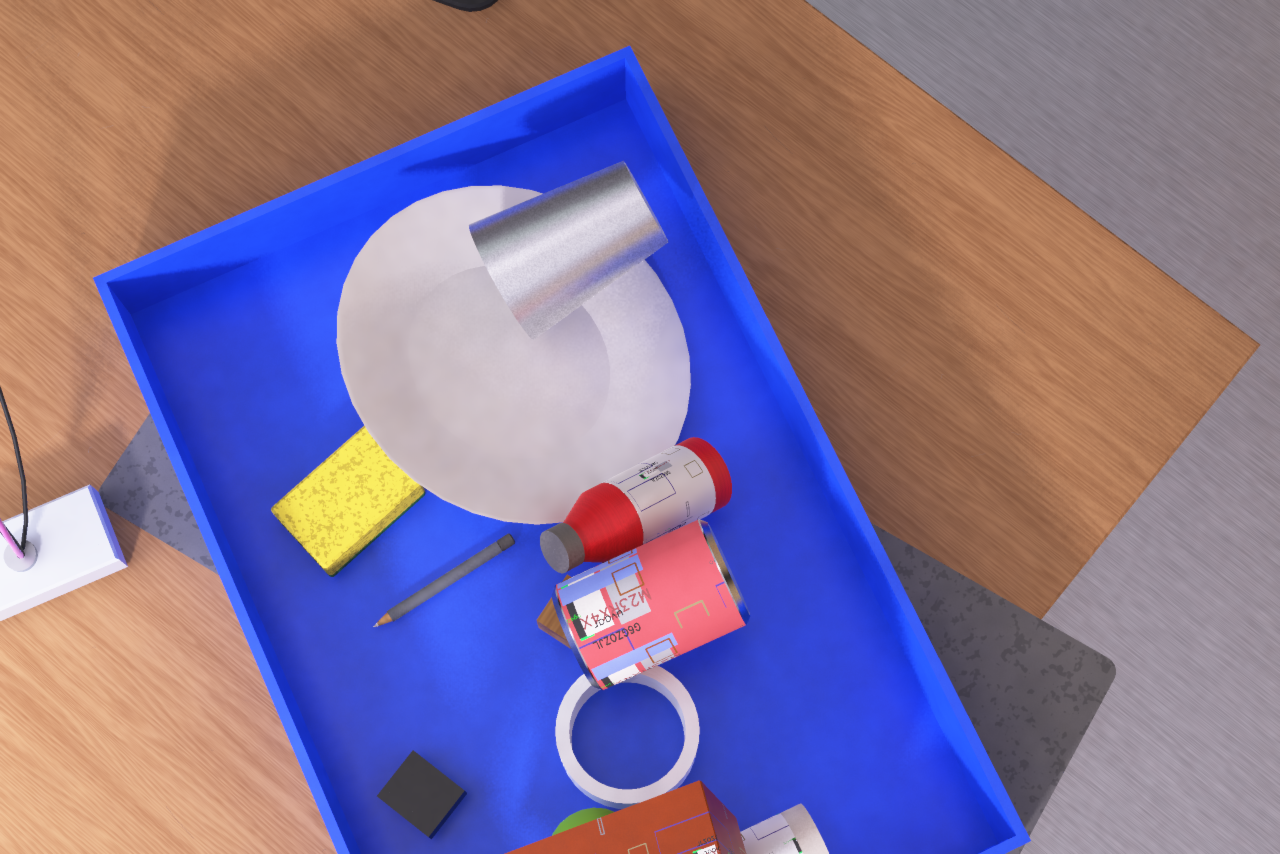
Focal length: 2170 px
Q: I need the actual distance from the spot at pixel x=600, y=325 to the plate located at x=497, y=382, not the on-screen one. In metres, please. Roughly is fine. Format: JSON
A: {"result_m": 0.1}
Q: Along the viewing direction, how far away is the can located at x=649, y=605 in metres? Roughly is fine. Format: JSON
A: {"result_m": 1.4}
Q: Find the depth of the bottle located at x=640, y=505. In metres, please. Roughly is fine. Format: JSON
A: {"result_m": 1.4}
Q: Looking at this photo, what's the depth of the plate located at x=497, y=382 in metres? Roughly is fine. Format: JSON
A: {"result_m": 1.5}
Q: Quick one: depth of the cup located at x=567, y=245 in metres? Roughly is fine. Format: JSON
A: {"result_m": 1.4}
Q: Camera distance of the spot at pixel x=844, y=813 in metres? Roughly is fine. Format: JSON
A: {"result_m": 1.4}
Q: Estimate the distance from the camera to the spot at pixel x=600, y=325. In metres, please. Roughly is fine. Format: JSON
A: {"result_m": 1.5}
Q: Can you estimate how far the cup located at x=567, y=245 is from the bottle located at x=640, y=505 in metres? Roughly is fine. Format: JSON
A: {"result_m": 0.2}
